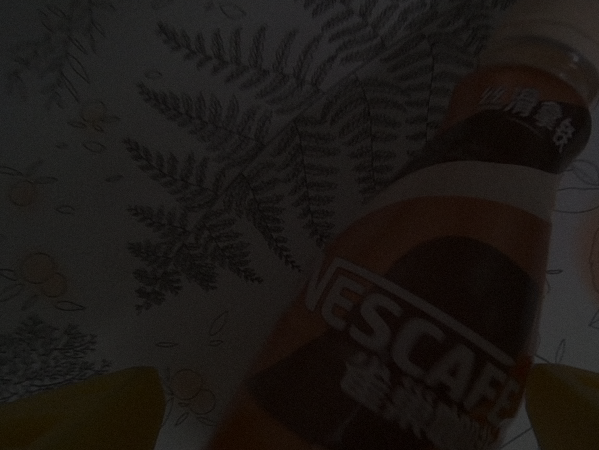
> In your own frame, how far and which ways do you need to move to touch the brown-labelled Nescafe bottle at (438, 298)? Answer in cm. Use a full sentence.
Your fingertips get to the brown-labelled Nescafe bottle at (438, 298) if you move the hand 1.6 centimetres right, 3.0 centimetres up and 0.9 centimetres back.
